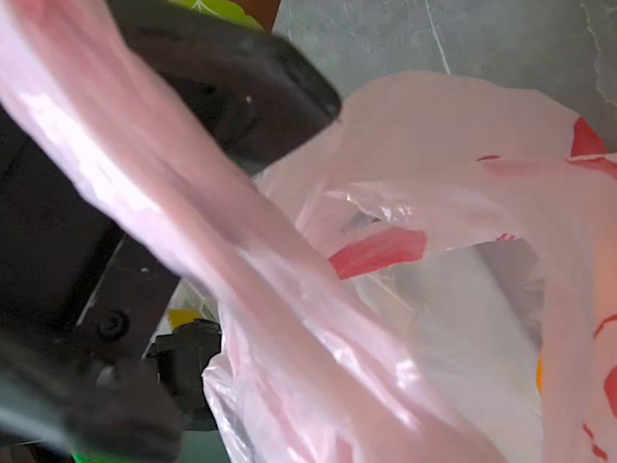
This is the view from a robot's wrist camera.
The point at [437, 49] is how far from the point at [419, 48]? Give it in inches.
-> 0.9 in
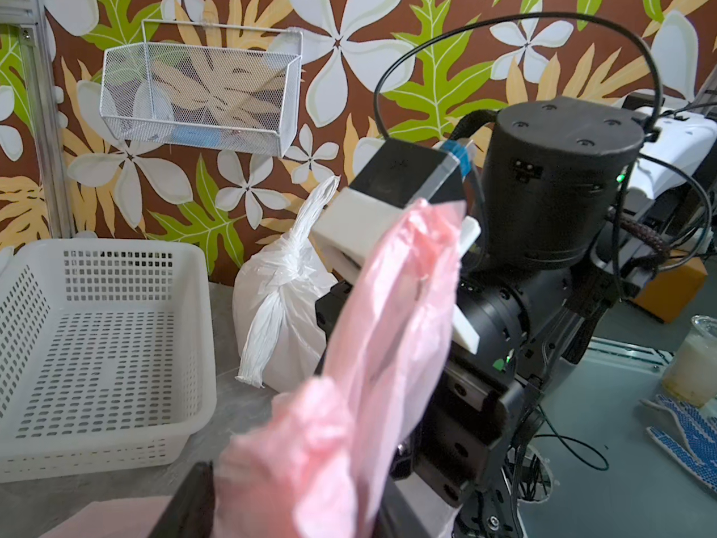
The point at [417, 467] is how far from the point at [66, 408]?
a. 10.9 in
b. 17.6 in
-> b. 17.6 in
